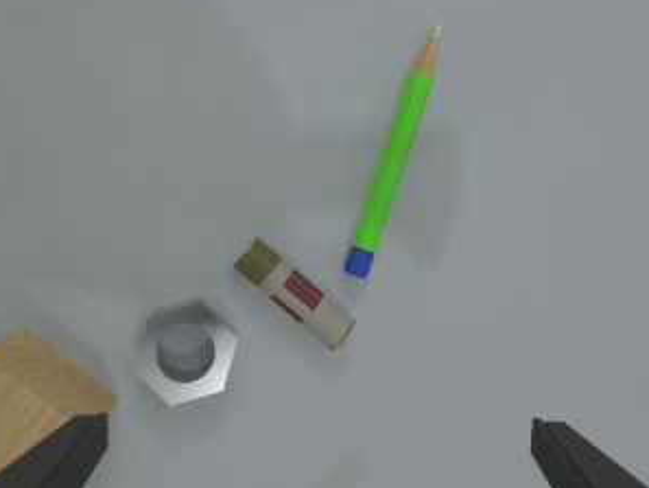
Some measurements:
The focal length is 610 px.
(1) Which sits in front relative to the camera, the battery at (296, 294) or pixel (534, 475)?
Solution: In this photo, of the battery at (296, 294) and pixel (534, 475), the one closer to the camera is the battery at (296, 294).
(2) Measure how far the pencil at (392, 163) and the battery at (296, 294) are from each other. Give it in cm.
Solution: The distance separating the pencil at (392, 163) and the battery at (296, 294) is roughly 6.2 centimeters.
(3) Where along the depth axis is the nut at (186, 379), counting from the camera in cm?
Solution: The nut at (186, 379) lies at roughly 22.3 centimeters from the camera.
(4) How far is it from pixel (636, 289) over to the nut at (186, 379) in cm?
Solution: As the crow flies, pixel (636, 289) to the nut at (186, 379) is 19.0 centimeters.
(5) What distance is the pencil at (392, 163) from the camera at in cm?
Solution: In this image, the depth of the pencil at (392, 163) is roughly 23.5 centimeters.
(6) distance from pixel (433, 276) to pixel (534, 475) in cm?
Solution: Pixel (534, 475) lies at a distance from pixel (433, 276) of about 9.2 centimeters.
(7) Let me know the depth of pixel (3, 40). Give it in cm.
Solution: From where the picture was taken, pixel (3, 40) is about 21.8 centimeters away.
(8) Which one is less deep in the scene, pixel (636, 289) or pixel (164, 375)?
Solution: Between pixel (636, 289) and pixel (164, 375), the lens is nearest to pixel (164, 375).
